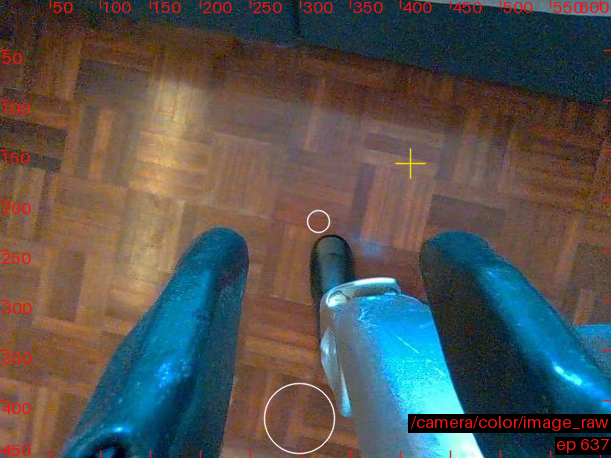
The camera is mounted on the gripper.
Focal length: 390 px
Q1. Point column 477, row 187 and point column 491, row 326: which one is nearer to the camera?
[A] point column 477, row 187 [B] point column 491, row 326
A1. [B] point column 491, row 326

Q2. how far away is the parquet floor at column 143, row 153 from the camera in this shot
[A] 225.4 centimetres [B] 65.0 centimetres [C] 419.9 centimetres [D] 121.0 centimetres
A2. [B] 65.0 centimetres

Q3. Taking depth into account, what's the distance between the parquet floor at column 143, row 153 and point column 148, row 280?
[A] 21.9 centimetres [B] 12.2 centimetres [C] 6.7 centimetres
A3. [A] 21.9 centimetres

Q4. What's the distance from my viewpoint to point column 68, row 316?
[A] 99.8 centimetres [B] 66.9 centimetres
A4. [B] 66.9 centimetres

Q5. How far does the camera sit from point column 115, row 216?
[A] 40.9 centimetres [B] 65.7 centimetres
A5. [B] 65.7 centimetres

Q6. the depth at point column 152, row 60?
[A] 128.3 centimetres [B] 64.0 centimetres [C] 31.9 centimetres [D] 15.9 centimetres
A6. [B] 64.0 centimetres

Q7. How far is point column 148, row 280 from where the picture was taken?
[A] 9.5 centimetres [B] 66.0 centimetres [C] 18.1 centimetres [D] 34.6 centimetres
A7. [B] 66.0 centimetres

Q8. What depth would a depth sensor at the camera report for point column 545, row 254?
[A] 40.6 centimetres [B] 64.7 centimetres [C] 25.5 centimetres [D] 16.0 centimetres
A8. [B] 64.7 centimetres

